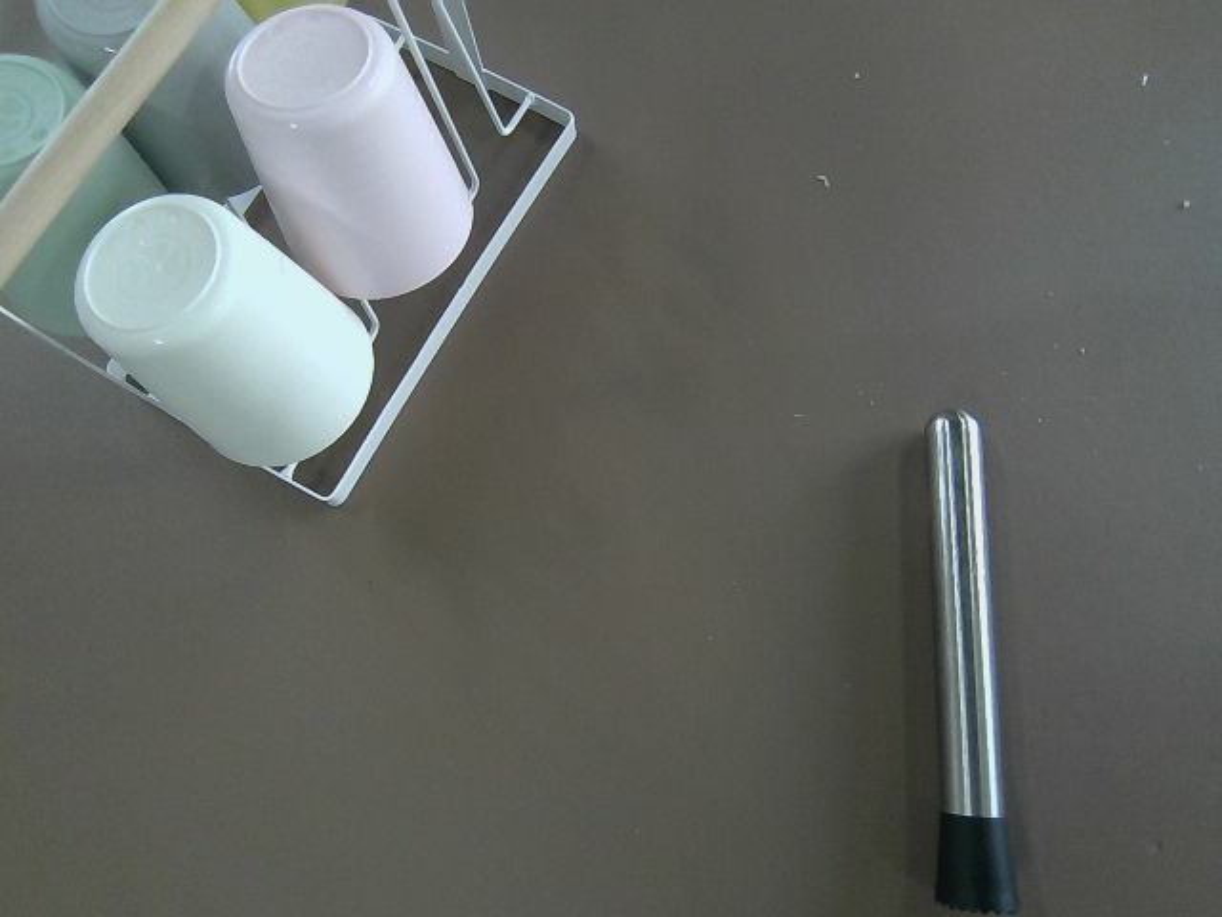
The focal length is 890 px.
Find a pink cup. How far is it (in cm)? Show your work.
Position in the image: (367, 191)
Opposite edges: (264, 190), (428, 112)
Span in the image = √((428 − 264)² + (190 − 112)²) = 182 px
Physical span ≈ 6.3 cm
Depth = focal length × physical span ÷ span in the image = 890 × 6.3 ÷ 182 = 30.8 cm
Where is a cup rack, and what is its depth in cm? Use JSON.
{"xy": [405, 319], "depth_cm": 43.8}
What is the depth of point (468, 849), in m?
0.381
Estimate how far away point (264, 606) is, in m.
0.409
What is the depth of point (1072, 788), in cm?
37.7
